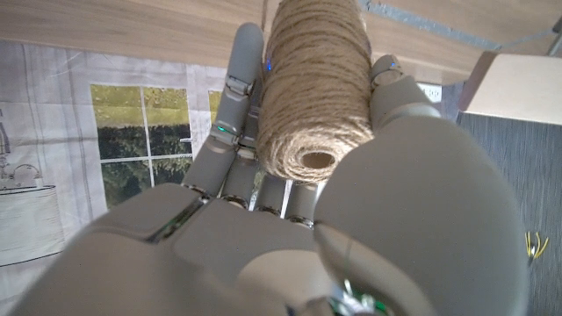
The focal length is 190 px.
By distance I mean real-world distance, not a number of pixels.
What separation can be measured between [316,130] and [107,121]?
0.437m

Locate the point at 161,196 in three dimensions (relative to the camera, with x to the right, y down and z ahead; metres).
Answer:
(-0.045, 0.011, 0.071)

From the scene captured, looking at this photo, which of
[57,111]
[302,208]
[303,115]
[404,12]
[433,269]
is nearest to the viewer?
[433,269]

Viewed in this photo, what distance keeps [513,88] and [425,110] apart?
0.074m

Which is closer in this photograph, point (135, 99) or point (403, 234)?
point (403, 234)

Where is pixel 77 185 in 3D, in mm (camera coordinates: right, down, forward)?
(-365, 34, 344)

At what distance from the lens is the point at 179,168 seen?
0.406 meters

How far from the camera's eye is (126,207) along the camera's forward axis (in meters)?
0.062

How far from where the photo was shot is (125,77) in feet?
1.189

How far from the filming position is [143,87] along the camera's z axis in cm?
37.5

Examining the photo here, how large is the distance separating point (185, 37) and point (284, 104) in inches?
12.36

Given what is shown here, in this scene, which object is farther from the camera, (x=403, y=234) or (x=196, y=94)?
(x=196, y=94)

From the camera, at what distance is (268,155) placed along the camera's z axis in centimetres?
9.7

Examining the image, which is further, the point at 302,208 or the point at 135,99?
the point at 135,99

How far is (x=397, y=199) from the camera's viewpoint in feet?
0.160

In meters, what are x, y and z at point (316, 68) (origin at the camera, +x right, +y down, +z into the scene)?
(0.014, -0.039, 0.086)

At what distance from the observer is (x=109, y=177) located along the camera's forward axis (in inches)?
14.22

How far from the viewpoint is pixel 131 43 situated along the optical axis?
0.314 m

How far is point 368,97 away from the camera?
0.089 metres

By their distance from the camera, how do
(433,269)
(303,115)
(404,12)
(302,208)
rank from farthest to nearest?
(404,12) → (302,208) → (303,115) → (433,269)

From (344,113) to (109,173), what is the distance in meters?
0.448

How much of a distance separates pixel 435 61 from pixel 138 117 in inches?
25.42

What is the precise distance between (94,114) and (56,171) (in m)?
0.107
